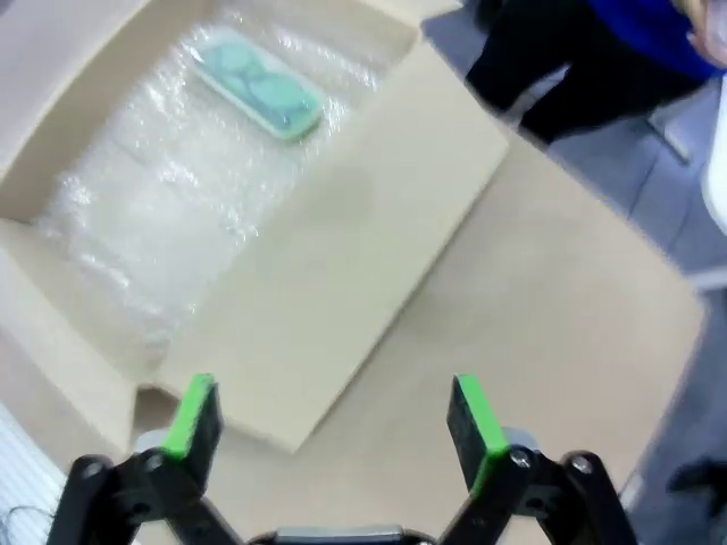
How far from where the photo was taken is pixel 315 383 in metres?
0.31

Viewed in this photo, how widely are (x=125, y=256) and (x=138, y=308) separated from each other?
53 millimetres

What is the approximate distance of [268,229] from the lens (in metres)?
0.27

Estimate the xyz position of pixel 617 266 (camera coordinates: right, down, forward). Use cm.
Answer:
(27.6, -1.6, 38.9)

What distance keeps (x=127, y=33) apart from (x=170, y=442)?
0.39 meters

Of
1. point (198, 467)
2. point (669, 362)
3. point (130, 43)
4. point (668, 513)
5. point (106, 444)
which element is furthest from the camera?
point (668, 513)

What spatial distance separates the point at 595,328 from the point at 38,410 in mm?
613

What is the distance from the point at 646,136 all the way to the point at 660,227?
41.2 centimetres

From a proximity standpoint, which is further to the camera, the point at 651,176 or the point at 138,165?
the point at 651,176

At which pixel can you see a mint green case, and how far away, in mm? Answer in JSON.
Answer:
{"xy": [258, 90], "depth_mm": 351}

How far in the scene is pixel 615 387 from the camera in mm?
372

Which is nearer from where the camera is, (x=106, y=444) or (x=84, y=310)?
(x=84, y=310)

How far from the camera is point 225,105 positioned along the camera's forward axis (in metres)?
0.37

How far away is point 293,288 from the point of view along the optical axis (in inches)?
11.40

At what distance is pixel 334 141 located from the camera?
0.28 metres

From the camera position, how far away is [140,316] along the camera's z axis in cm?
33.9

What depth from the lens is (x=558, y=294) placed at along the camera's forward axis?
38.0 centimetres

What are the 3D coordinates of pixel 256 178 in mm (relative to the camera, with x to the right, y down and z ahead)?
(-100, -94, 364)
